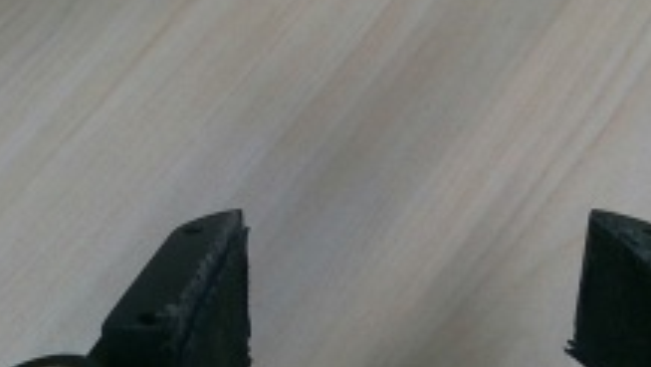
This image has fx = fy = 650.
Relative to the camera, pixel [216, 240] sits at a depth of 9.0 centimetres.
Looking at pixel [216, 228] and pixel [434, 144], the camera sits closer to pixel [216, 228].
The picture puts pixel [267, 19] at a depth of 17.9 centimetres.
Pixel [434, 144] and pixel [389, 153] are 1.1 centimetres apart.
